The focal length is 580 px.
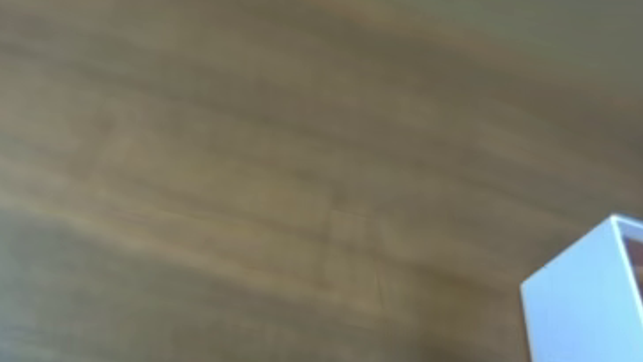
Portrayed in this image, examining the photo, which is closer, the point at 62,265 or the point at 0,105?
the point at 62,265

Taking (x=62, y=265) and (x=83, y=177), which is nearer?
(x=62, y=265)

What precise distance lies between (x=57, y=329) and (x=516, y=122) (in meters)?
0.44

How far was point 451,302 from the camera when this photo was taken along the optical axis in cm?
39.6

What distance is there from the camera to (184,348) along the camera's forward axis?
0.31m

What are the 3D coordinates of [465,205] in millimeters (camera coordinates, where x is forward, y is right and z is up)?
(460, 110, -19)

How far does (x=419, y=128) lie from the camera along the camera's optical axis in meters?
0.50

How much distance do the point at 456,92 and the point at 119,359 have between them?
39.0 centimetres

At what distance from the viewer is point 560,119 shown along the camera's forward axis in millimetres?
585

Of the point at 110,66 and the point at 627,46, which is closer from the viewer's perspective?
the point at 110,66

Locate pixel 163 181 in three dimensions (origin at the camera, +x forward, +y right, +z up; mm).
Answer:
(371, -105, 0)

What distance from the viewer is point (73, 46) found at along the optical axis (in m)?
0.42

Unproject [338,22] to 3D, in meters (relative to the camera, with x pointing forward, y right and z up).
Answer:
(0.558, 0.015, 0.153)

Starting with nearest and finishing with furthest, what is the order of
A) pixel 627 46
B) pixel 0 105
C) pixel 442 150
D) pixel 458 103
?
pixel 0 105, pixel 442 150, pixel 458 103, pixel 627 46

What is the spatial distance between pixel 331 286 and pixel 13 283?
188mm

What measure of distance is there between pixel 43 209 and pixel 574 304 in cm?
32.8

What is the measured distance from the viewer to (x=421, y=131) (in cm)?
49.7

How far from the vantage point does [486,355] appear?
37.8 centimetres

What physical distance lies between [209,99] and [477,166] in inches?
9.03

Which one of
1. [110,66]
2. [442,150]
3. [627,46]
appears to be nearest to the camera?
[110,66]

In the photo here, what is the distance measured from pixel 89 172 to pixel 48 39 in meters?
0.13

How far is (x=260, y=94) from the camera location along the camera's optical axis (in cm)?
45.6

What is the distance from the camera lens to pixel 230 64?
1.528 ft
